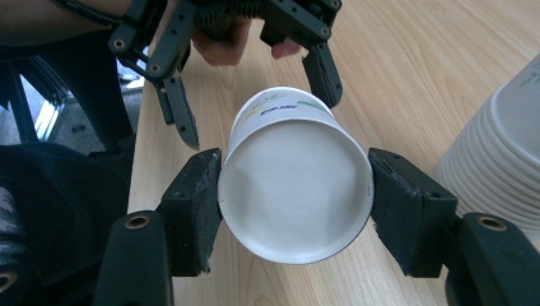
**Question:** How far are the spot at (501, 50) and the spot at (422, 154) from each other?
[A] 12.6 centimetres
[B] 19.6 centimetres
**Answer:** B

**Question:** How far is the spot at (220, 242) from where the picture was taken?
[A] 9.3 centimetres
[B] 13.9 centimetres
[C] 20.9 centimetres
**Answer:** C

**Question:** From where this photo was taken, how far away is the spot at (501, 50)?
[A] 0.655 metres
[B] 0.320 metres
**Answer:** B

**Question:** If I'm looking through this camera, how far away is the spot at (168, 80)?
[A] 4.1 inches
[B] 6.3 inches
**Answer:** B

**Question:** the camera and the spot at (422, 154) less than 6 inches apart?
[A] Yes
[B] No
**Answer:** B

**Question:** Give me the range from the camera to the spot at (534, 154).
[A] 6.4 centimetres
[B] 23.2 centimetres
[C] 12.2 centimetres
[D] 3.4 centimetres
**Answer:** C

